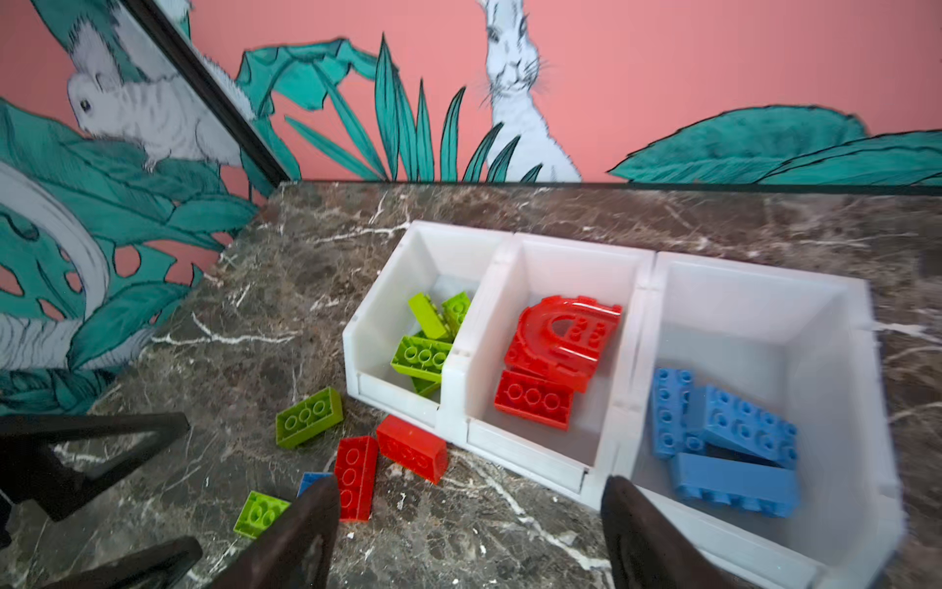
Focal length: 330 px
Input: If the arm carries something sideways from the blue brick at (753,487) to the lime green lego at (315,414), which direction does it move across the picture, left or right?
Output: left
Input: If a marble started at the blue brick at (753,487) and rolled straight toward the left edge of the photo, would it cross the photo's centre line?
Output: yes
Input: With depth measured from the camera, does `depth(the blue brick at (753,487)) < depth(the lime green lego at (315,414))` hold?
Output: yes
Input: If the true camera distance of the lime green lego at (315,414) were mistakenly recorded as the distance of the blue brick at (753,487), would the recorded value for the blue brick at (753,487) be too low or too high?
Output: too high
